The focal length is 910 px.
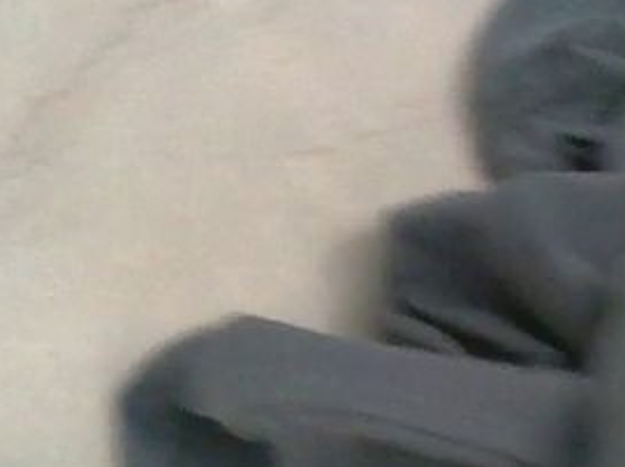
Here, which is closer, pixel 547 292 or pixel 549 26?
pixel 547 292

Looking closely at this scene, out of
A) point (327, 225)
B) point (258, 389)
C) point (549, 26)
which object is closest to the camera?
point (258, 389)

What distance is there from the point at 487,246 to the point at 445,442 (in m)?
0.06

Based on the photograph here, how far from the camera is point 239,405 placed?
0.21 m

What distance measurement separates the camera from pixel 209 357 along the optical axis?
223mm

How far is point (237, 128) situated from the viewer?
288 mm

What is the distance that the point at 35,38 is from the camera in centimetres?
27.6

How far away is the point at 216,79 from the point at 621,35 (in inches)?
5.86

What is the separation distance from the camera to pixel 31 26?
0.906 ft

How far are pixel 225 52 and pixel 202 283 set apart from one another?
0.240 ft

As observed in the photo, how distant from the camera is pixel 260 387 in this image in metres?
0.22

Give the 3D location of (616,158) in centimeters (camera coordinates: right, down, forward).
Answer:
(10.4, -2.6, 30.7)

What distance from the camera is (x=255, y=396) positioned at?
0.707 ft

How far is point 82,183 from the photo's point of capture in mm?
269

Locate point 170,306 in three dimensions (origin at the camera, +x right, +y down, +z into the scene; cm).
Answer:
(-4.0, 2.1, 26.6)

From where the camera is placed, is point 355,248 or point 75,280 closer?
point 75,280

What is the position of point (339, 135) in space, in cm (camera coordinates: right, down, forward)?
(0.9, -3.1, 29.8)

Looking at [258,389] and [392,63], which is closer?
[258,389]

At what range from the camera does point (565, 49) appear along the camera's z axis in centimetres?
31.5

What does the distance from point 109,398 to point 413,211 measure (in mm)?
98

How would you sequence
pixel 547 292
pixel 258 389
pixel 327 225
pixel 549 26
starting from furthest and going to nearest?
pixel 549 26 → pixel 327 225 → pixel 547 292 → pixel 258 389

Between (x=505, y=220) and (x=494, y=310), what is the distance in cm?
2.5

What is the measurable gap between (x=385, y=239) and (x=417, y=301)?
0.02 m
